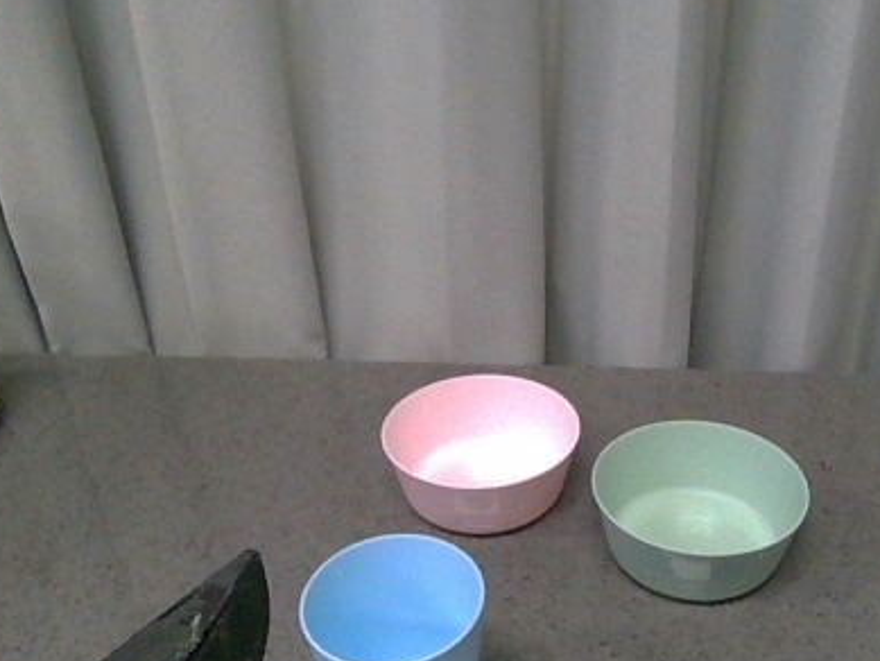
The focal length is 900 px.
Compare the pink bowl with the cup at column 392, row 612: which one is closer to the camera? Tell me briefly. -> The cup is nearer.
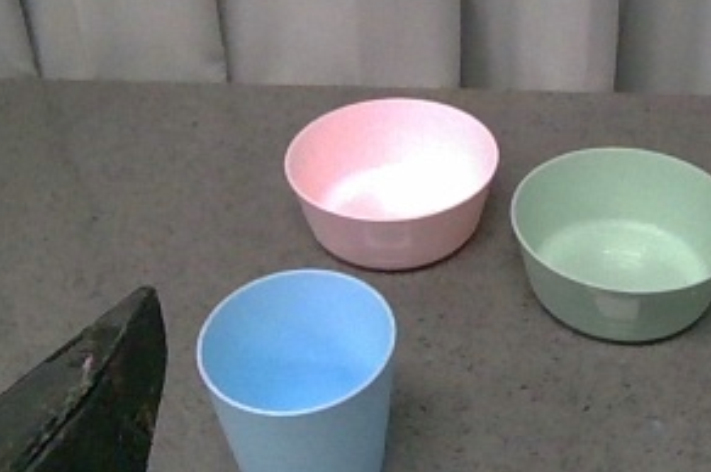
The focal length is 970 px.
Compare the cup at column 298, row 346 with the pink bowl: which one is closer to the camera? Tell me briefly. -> The cup is nearer.
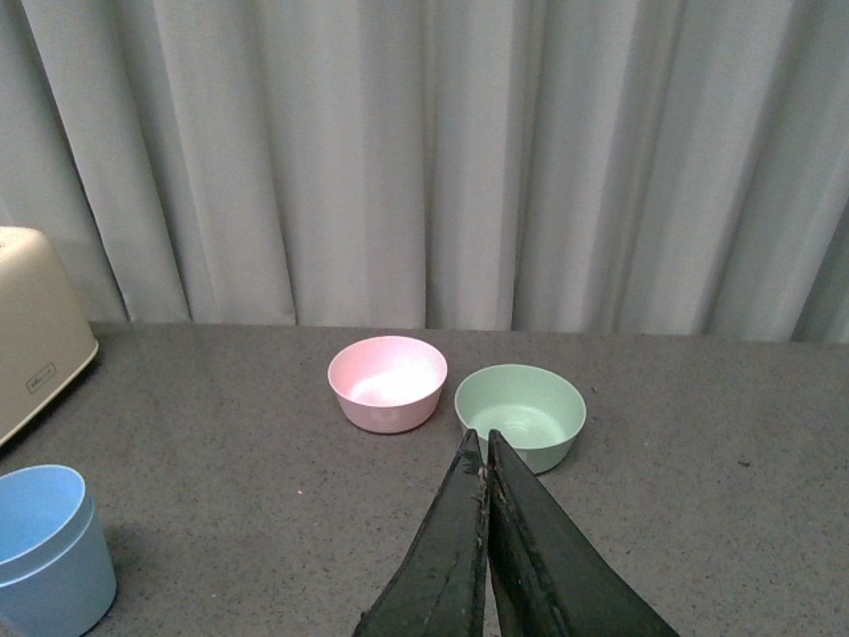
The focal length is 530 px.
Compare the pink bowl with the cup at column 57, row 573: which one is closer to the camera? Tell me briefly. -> The cup is nearer.
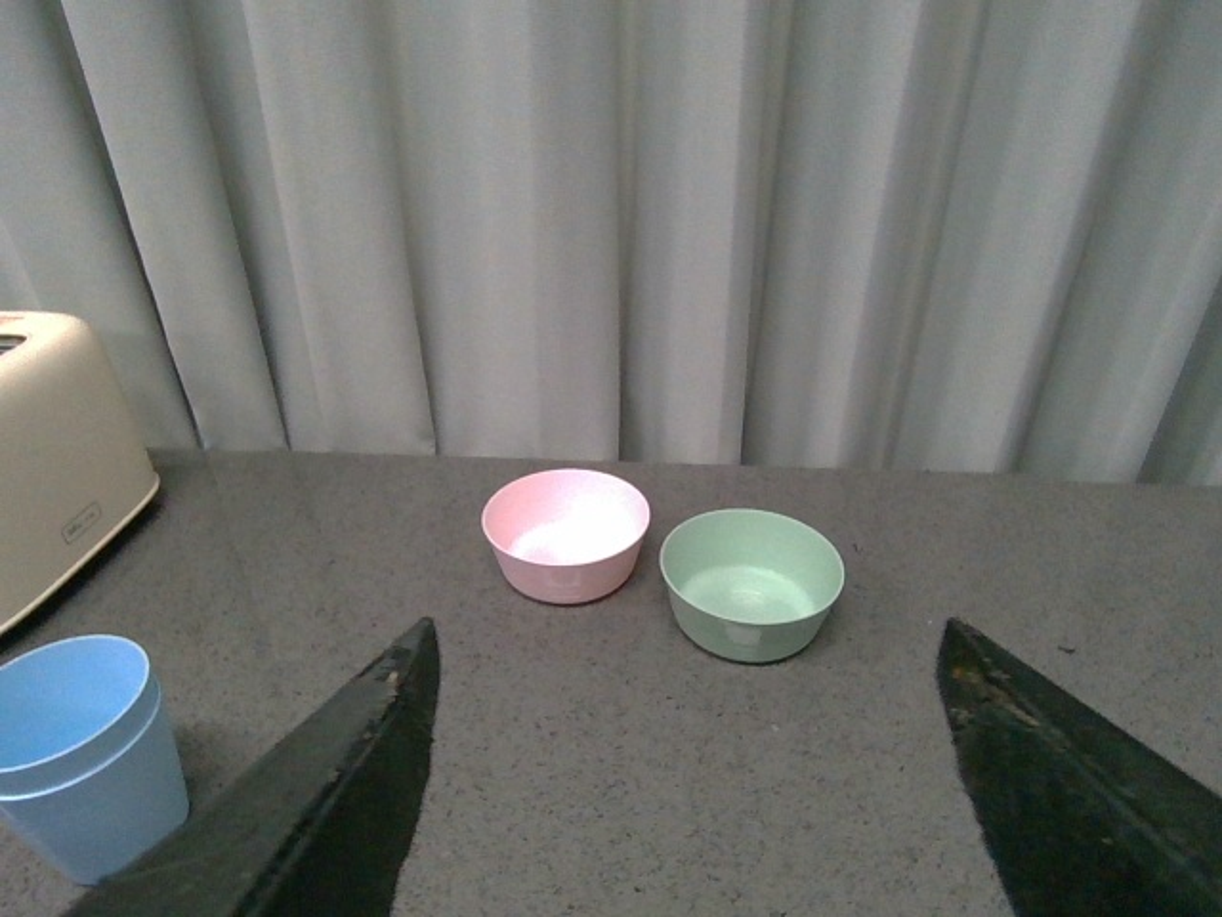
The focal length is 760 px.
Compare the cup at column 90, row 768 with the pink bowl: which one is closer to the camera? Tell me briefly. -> The cup is nearer.
